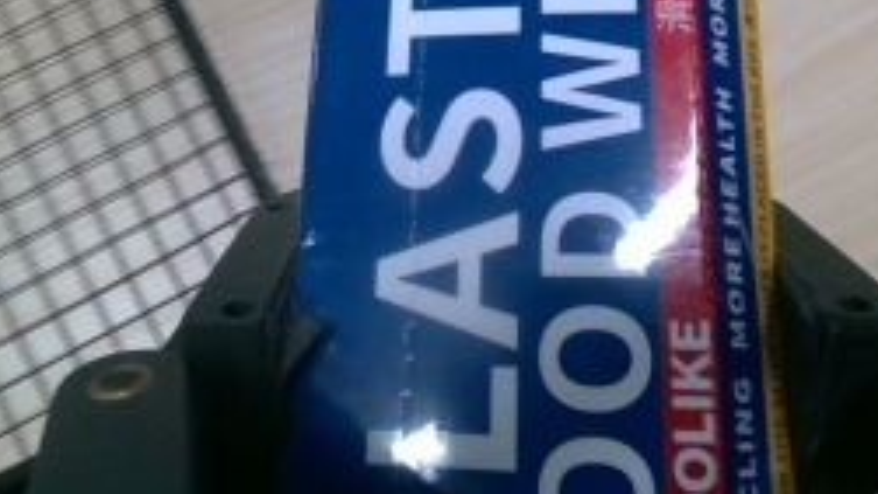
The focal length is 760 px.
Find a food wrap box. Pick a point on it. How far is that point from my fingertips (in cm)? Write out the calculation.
Where the fingertips would meet: pixel (505, 243), depth: about 11.4 cm
Food wrap box: pixel (540, 464), depth: about 7.2 cm
Forward = object depth - fingertip depth = 7.2 - 11.4 = -4.2 cm
Right of the fingertips: about 0.0 cm
Down from the fingertips: about 1.8 cm
Distance = sqrt(forward^2 + right^2 + down^2) = sqrt((-4.2)^2 + 0.0^2 + 1.8^2) = 4.6 cm
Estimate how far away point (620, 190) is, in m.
0.078
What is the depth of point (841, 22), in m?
0.272
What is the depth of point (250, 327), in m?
0.072
